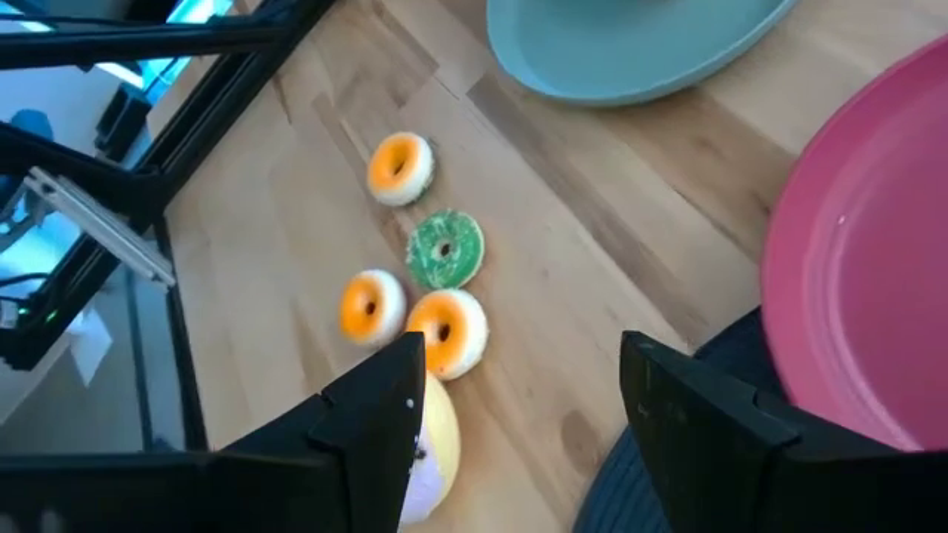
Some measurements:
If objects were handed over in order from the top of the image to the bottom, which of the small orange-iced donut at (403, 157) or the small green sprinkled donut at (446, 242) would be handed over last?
the small green sprinkled donut

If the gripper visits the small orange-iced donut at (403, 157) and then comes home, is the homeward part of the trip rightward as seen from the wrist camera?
yes

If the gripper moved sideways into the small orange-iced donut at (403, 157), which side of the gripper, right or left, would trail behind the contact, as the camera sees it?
right

